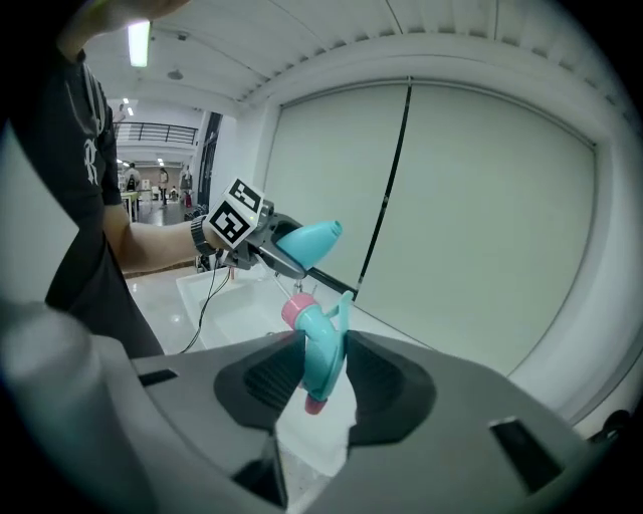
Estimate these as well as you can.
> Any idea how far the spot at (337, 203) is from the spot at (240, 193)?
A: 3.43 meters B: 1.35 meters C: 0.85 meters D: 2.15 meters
B
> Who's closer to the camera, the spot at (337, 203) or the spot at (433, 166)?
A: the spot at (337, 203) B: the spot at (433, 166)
B
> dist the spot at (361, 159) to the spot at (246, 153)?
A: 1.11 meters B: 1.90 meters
B
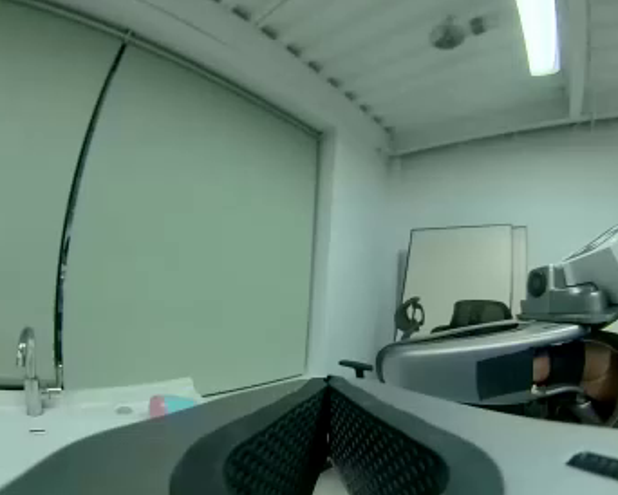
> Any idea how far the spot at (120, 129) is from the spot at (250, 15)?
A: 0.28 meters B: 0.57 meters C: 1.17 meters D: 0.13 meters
C
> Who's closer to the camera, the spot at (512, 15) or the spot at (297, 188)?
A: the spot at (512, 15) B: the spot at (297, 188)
A
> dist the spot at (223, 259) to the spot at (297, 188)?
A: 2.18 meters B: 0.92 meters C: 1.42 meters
B
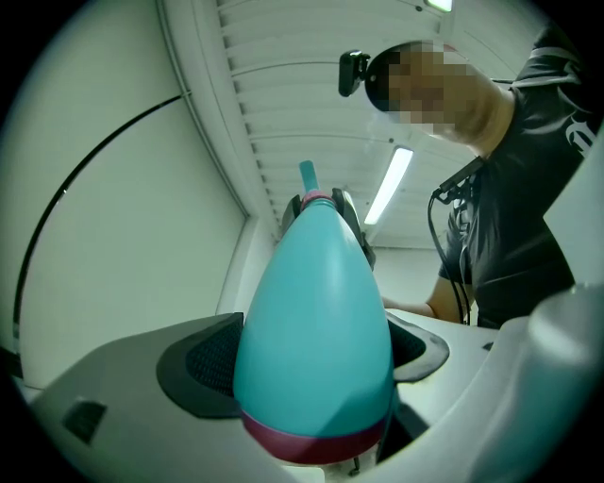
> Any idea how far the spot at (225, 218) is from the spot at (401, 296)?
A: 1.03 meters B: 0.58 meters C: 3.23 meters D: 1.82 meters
C
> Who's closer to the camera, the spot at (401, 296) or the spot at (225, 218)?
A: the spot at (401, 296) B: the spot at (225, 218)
B
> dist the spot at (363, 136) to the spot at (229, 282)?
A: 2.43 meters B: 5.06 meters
A
